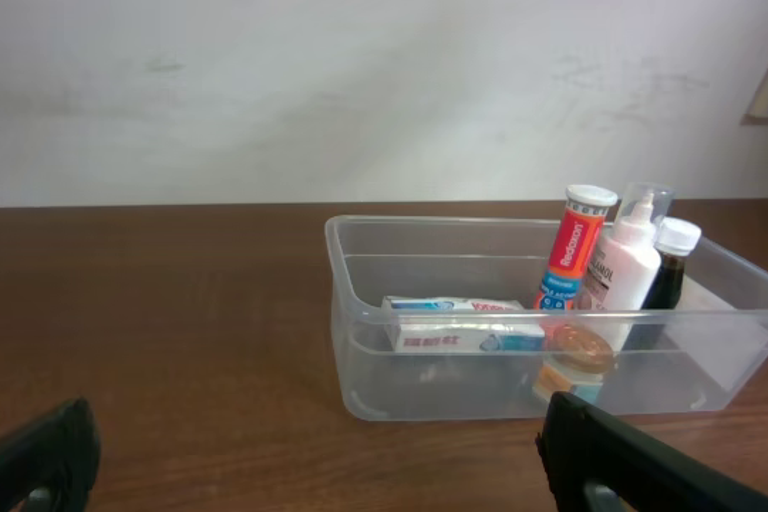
Question: In order to align with the container near (x=403, y=256), should the arm translate left or right? Return JSON.
Answer: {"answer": "right"}

Question: In order to align with the white bottle near (x=625, y=263), should the arm translate left or right? Return JSON.
Answer: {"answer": "right"}

Question: In the approach direction, what's the distance between the fingertips and the container near (x=403, y=256)? (Unit: m) Return JSON.
Answer: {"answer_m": 0.275}

Question: What's the z-distance of the white bottle near (x=625, y=263) from the camera? (Unit: m) Return JSON.
Answer: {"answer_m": 0.350}

